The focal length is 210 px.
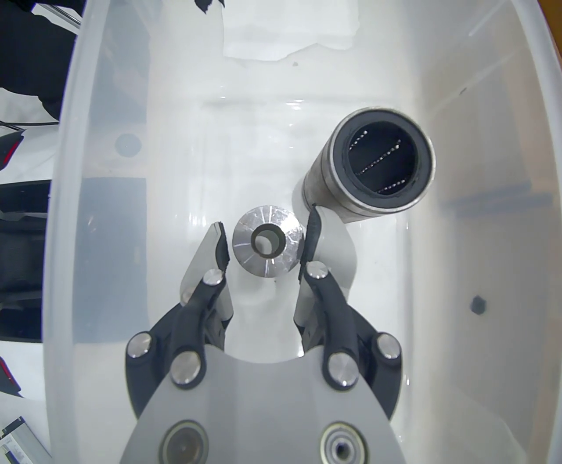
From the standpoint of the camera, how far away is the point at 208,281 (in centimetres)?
8.6

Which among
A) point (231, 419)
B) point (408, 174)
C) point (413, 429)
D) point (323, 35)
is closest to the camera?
point (231, 419)

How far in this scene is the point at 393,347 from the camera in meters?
0.065

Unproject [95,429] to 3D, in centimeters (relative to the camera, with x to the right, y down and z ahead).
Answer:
(-14.0, 16.6, 15.0)

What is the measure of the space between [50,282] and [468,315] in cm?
19.3

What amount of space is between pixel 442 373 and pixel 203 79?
0.281 metres

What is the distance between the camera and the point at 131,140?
16.5 centimetres

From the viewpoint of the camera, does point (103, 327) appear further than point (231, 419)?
Yes

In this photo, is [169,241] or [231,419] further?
[169,241]

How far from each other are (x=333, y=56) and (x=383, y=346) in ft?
0.714

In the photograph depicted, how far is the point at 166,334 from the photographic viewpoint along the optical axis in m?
0.073

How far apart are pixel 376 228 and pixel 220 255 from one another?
124 millimetres

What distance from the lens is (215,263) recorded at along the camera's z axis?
3.82 inches

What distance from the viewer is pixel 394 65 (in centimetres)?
17.2

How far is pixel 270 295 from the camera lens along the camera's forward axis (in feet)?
0.520

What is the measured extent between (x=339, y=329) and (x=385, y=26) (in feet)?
0.858

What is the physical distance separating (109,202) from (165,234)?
0.169ft

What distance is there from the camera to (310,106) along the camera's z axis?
172mm

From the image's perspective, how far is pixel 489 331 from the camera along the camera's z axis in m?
0.098

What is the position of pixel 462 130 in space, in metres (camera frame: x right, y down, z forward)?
(0.115, -0.056, 0.118)

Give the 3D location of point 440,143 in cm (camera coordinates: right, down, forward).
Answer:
(11.6, -5.5, 13.7)

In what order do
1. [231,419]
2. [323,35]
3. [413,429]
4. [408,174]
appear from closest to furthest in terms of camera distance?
1. [231,419]
2. [408,174]
3. [413,429]
4. [323,35]

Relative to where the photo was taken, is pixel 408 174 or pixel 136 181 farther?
pixel 136 181
